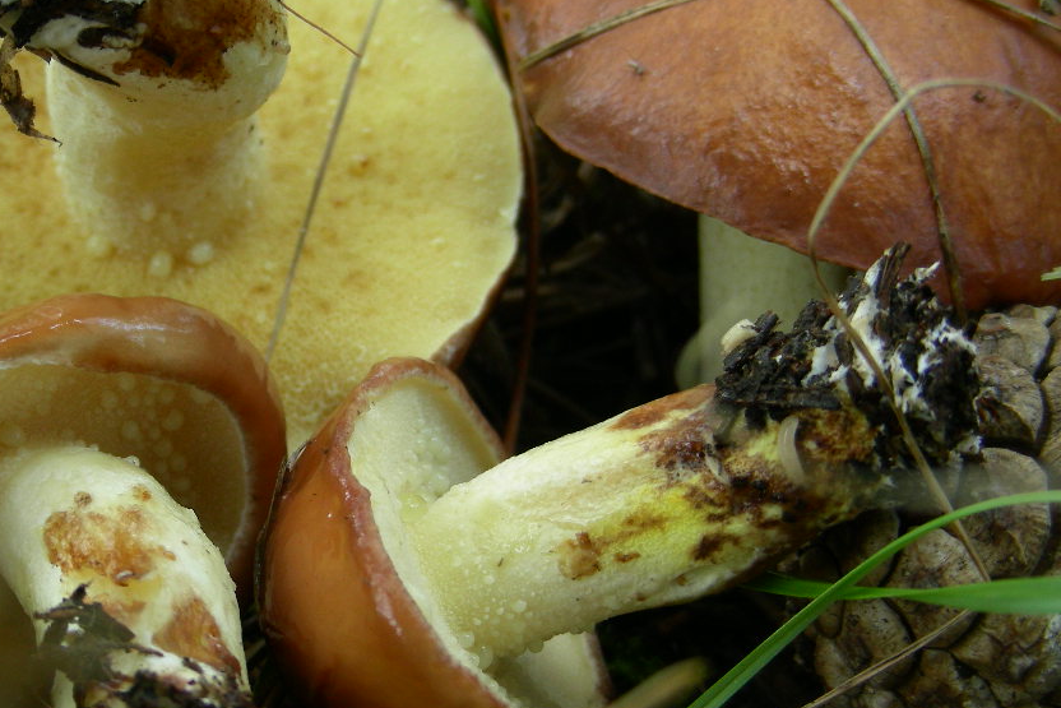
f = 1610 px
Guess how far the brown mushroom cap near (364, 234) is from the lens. 19.0 cm.
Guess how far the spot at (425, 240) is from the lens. 19.0 cm.
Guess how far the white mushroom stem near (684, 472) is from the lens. 15.3 cm.
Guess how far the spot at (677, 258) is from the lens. 22.9 cm.
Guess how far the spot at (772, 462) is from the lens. 15.0 cm.
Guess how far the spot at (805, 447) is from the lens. 14.9 cm.
